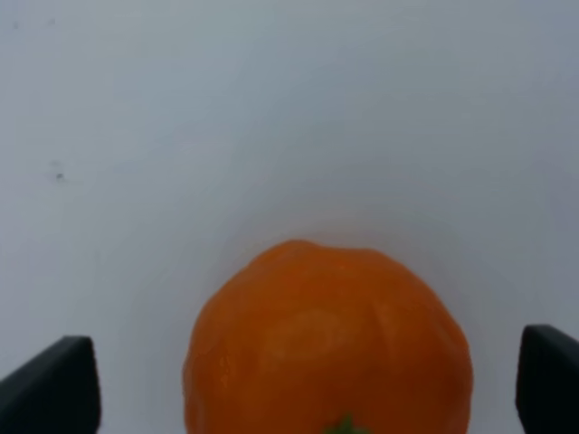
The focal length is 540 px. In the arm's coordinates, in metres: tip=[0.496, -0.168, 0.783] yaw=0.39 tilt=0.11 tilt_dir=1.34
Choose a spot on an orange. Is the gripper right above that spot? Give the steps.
Orange: at (330, 339)
Spot straight below the gripper: (308, 360)
Offset right in the picture ≈ 0.005 m
Offset up in the picture ≈ 0.002 m
Picture right, in the arm's axes = (cos(yaw), sin(yaw)) = (cos(0.39), sin(0.39)) = (0.925, 0.380)
Picture up, in the arm's axes = (-sin(yaw), cos(yaw)) = (-0.380, 0.925)
Move = offset right * picture right + offset up * picture up = 0.005 * (0.925, 0.380) + 0.002 * (-0.380, 0.925) = (0.004, 0.004) m
New position = tip + move = (0.496, -0.168) + (0.004, 0.004) = (0.500, -0.164) m
Length of the move = sqrt(0.004^2 + 0.004^2) = 0.006 m
Lined up (within 0.02 m)? 0.006 < 0.02, so yes
